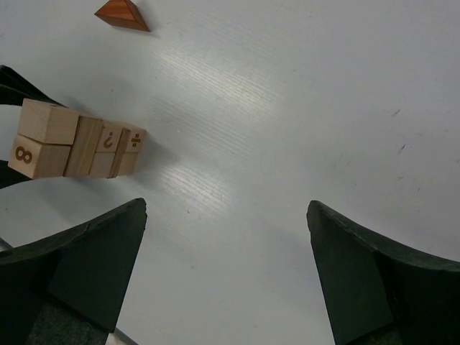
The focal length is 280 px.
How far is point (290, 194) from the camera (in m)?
0.309
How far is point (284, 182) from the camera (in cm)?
31.0
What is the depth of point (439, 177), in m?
0.271
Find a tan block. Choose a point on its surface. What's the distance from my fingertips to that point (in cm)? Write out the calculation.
Where the fingertips would meet: at (225, 205), depth ≈ 14.9 cm
Tan block: at (36, 159), depth ≈ 22.6 cm
Forward = object depth − fingertip depth = 22.6 − 14.9 = 7.7 cm
Right of the fingertips ≈ -15.6 cm
Down from the fingertips ≈ -2.7 cm
Total distance = √(forward² + right² + down²) = √(7.7² + (-15.6)² + (-2.7)²) = 17.6 cm
